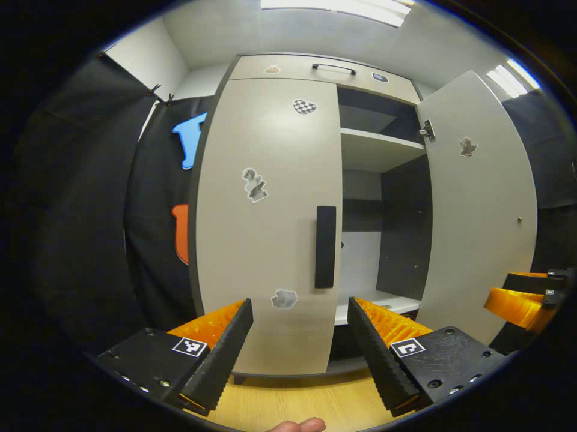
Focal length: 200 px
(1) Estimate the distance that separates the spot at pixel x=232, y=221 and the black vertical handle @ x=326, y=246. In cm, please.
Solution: About 14.2 centimetres.
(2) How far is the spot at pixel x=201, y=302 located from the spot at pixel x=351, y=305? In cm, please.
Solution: About 25.5 centimetres.
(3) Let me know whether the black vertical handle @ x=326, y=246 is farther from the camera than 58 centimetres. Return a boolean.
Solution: False
